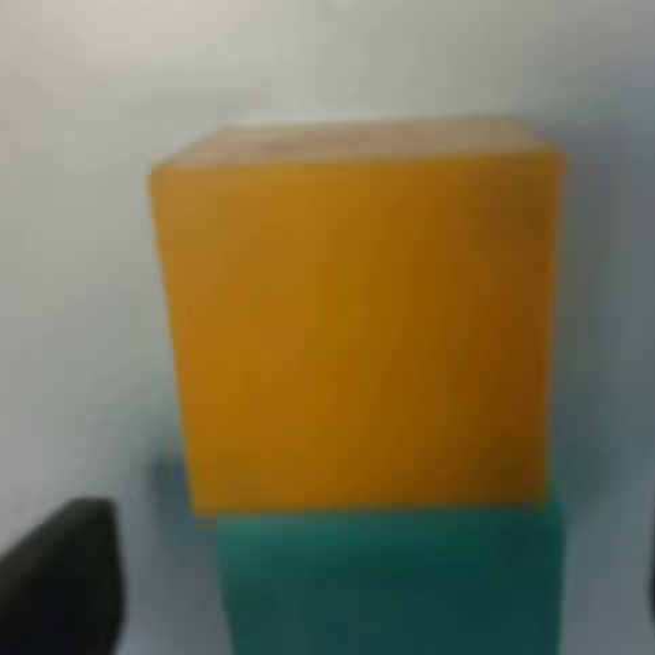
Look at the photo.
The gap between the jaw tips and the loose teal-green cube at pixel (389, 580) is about 2.0 cm.
